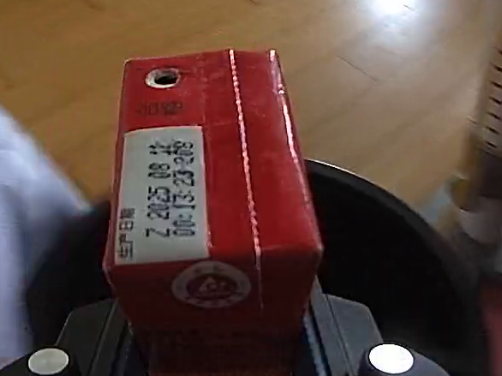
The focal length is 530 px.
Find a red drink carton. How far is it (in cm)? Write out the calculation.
Position in the image: (215, 248)
Edge pixels: (107, 246), (316, 224)
Apparent span = √((316 - 107)² + (246 - 224)²) = 210 px
True span ≈ 3.0 cm
Depth = focal length × true span / apparent span = 530 × 3.0 / 210 = 7.6 cm
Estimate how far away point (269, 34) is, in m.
1.178
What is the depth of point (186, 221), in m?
0.074
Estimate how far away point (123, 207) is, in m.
0.076
